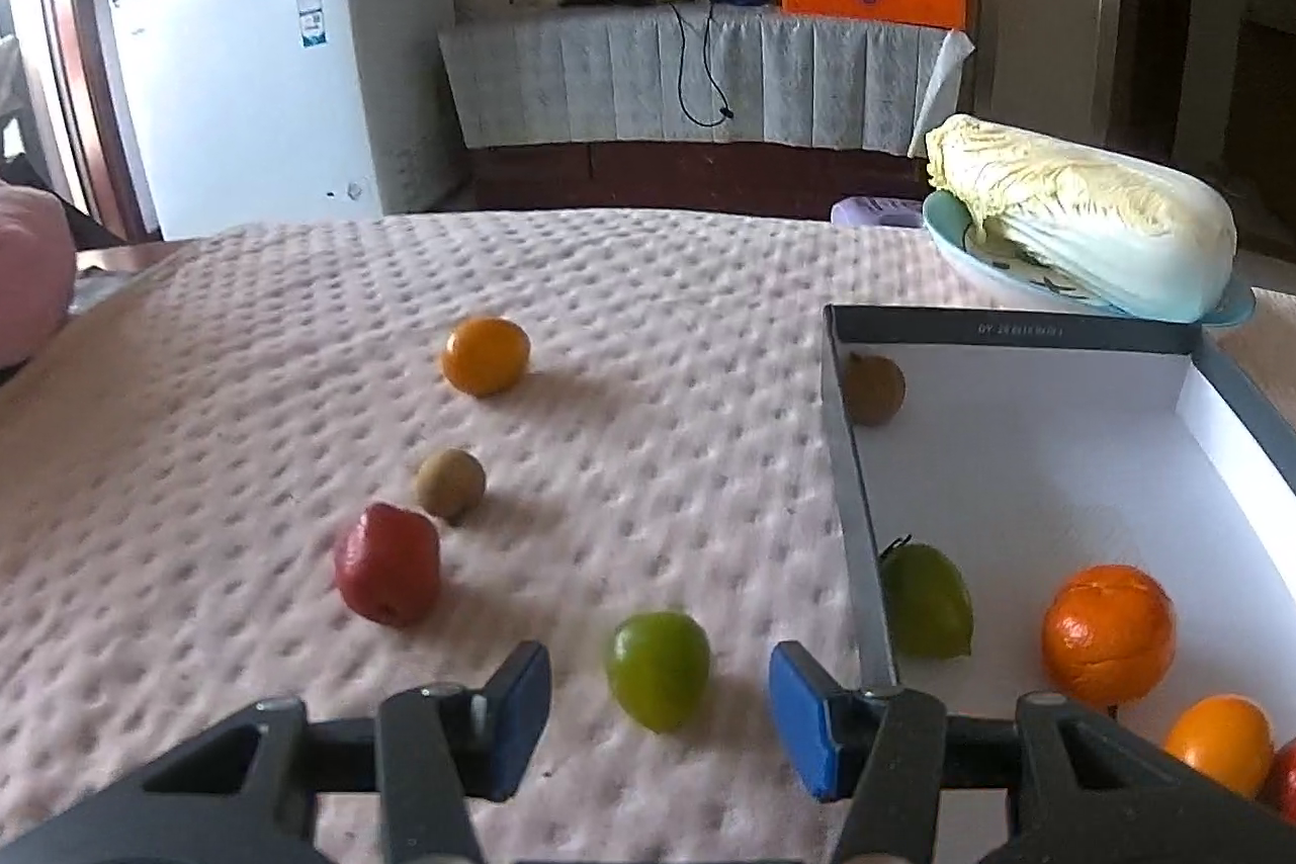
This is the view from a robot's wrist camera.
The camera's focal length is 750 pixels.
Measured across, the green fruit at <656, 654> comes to 2.6 cm.
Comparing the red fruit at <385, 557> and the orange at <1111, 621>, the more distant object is the red fruit.
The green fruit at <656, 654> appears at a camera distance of 18.0 cm.
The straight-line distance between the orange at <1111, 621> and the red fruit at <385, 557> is 19.7 cm.
